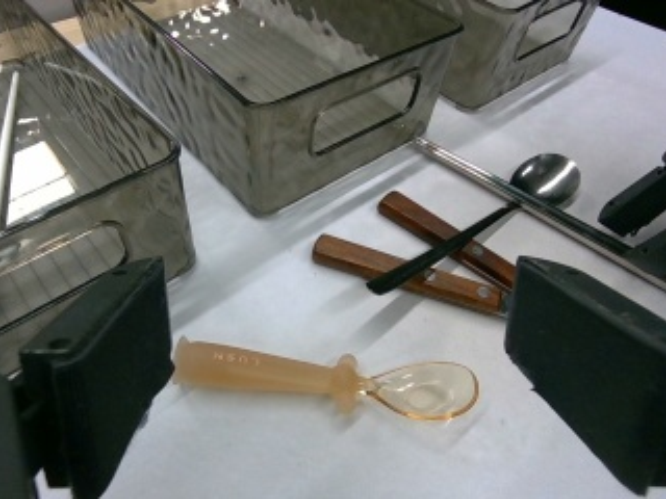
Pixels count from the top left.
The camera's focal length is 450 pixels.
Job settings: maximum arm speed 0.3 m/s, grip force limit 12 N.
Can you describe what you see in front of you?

I see a white surface with three clear smoky-grey bins along the back and left. In front of them are two wooden-handled utensils, a metal spoon with a dark handle lying across them, a thin metal rod, and a small amber plastic spoon nearest to me. Dark gripper fingers show at the left and right edges of my view.

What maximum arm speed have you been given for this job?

My maximum arm speed is 0.3 m/s.

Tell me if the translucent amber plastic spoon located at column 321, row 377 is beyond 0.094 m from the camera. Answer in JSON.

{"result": true}

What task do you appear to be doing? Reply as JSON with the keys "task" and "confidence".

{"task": "picking up utensils from the table, possibly to sort them into the clear bins", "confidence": "medium"}

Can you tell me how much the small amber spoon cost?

No, I can't tell its price from what I see.

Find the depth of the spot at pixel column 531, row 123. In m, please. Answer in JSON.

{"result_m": 0.349}

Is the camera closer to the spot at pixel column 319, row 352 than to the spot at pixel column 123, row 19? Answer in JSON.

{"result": true}

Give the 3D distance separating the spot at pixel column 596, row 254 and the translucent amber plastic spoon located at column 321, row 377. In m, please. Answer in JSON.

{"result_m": 0.181}

